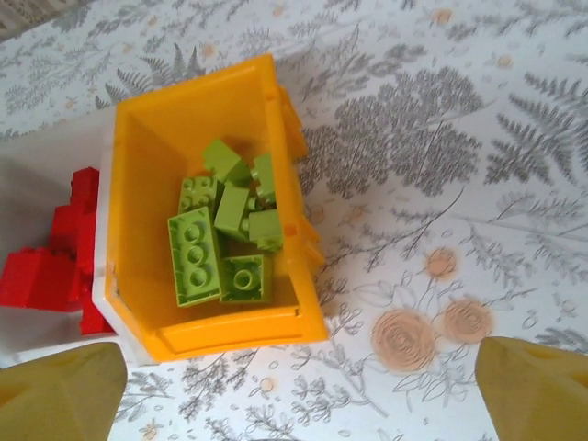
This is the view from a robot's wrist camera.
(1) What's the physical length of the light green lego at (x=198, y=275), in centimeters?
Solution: 6.4 centimeters
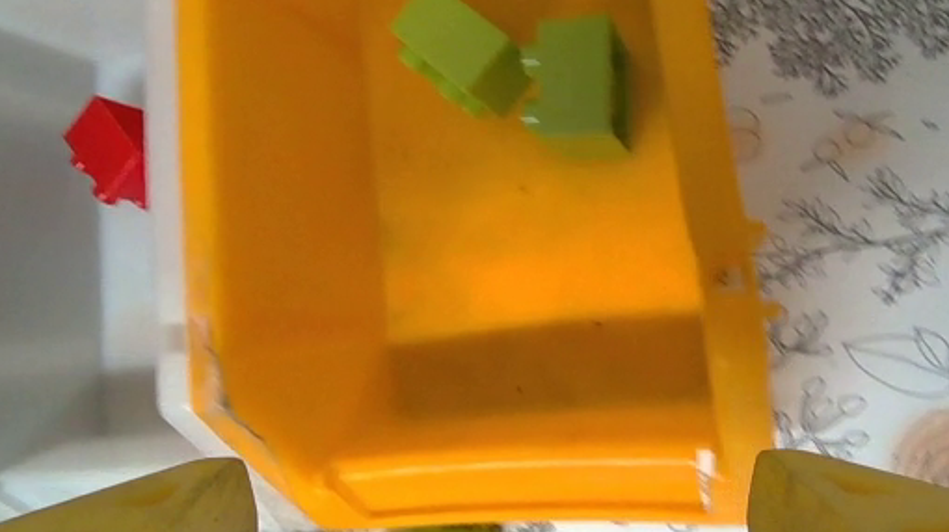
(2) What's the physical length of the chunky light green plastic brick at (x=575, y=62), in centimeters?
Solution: 3.6 centimeters
